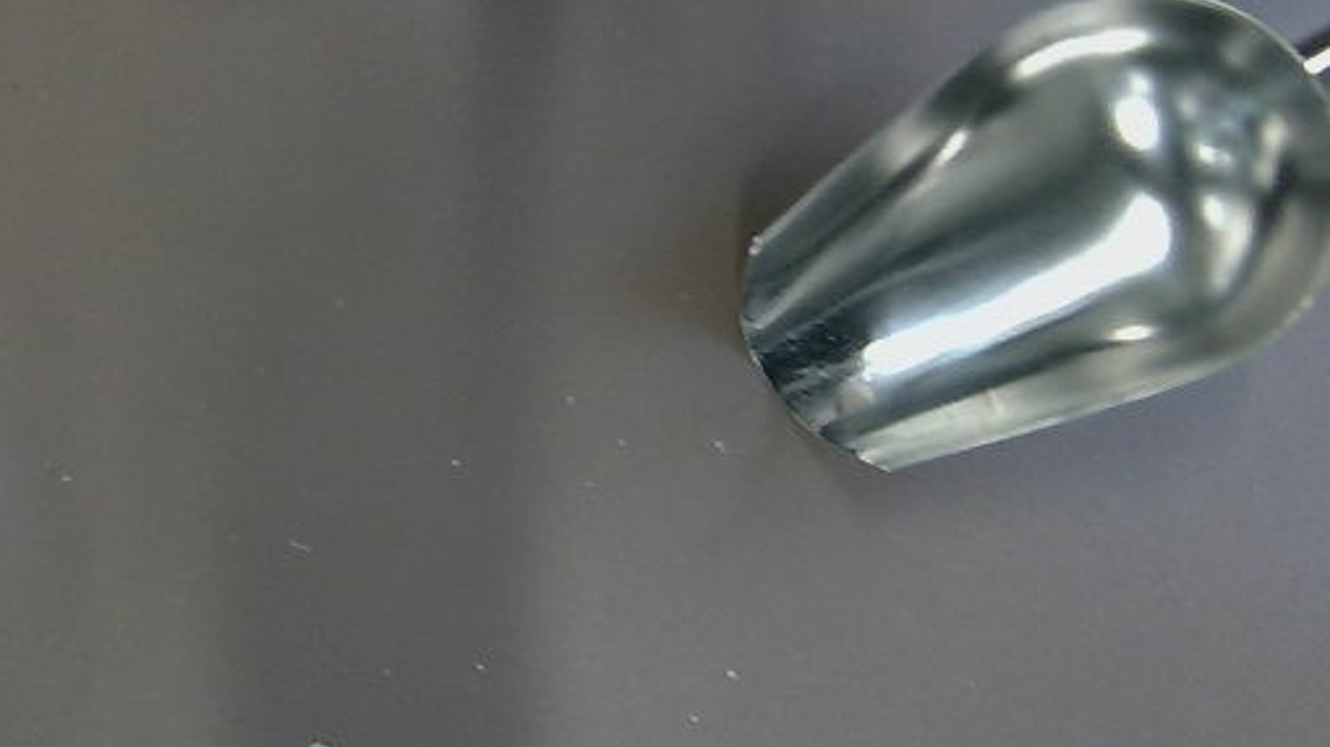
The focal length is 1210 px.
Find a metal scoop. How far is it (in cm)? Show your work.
Location: (1088, 220)
Opposite edges: (992, 48), (1102, 405)
Size in pixels = √((1102 - 992)² + (405 - 48)²) = 374 px
Real size ≈ 9.5 cm
Distance from the camera = focal length · real size / size in pixels = 1210 · 9.5 / 374 = 30.7 cm
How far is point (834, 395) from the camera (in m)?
0.33
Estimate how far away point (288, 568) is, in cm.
35.1
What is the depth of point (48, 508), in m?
0.36
